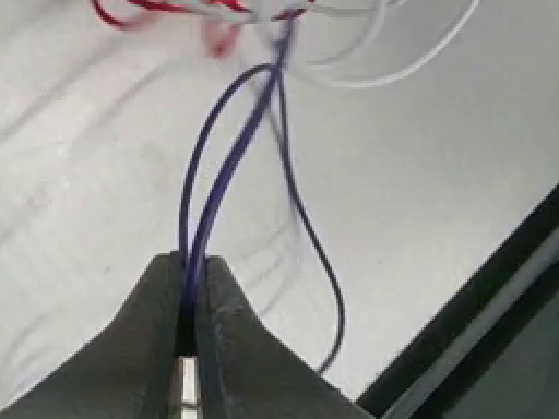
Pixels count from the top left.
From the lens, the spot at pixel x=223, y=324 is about 0.108 m away.
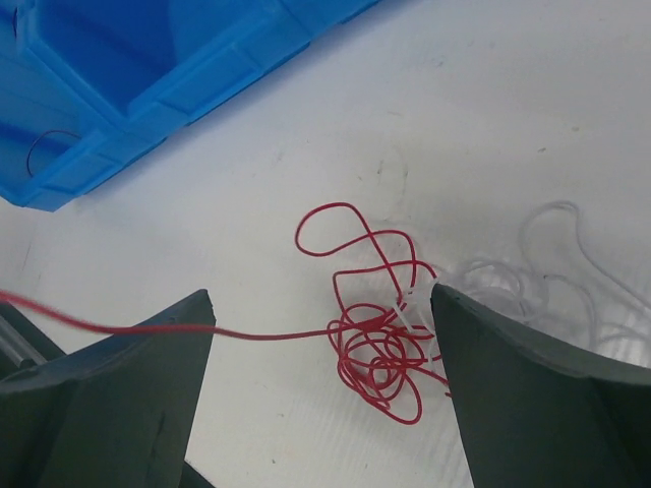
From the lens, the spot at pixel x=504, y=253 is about 0.197 m away.
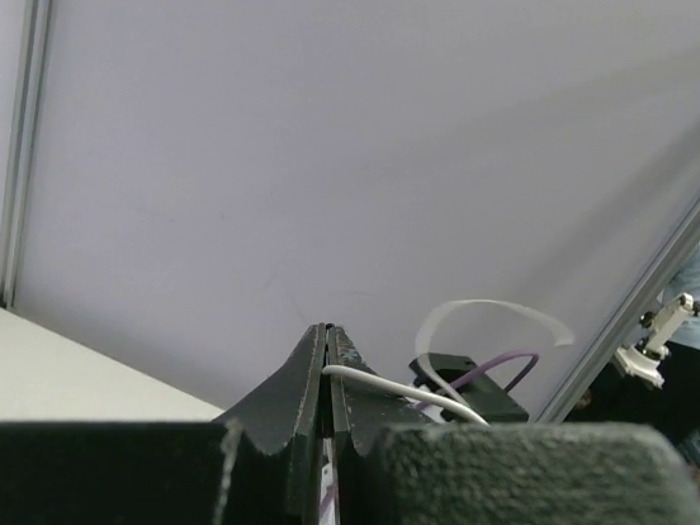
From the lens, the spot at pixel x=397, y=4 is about 0.696 m away.
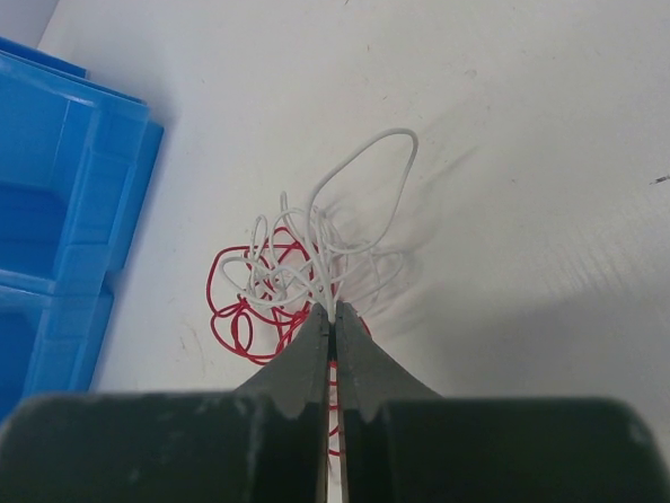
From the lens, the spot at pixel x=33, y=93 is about 0.444 m away.
